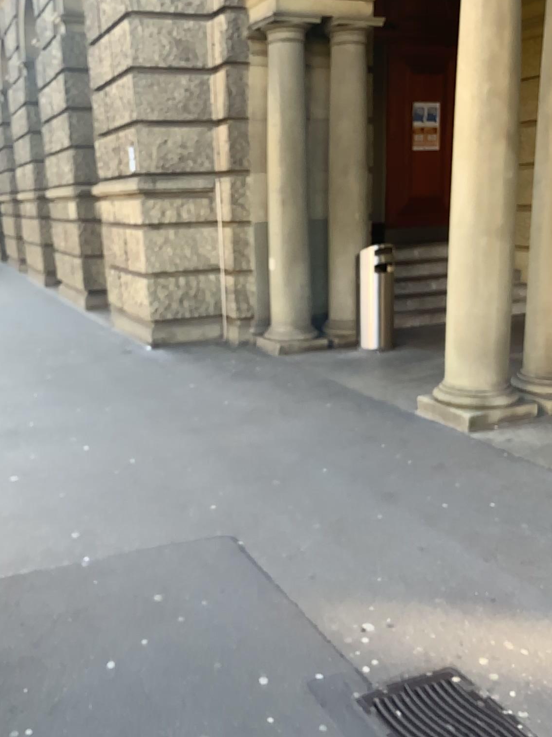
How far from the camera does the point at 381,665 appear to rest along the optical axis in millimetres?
2777

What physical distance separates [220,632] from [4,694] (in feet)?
2.63

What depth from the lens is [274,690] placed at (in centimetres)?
261

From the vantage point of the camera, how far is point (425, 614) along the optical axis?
10.1 ft

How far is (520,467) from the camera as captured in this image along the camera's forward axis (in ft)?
14.8

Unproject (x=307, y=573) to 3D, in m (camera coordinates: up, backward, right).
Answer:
(-0.89, -3.41, 0.14)

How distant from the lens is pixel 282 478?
14.8 feet

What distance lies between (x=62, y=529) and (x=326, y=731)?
1.89m

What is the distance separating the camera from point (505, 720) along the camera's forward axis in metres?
2.48

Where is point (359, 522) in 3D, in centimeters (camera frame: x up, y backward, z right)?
(-77, -391, 41)

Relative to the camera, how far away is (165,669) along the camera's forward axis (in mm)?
2704

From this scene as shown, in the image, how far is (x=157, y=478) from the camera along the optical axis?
4.52 m

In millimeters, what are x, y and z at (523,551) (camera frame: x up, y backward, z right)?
(-815, -3519, 1101)

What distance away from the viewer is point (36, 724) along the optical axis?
2.40 metres
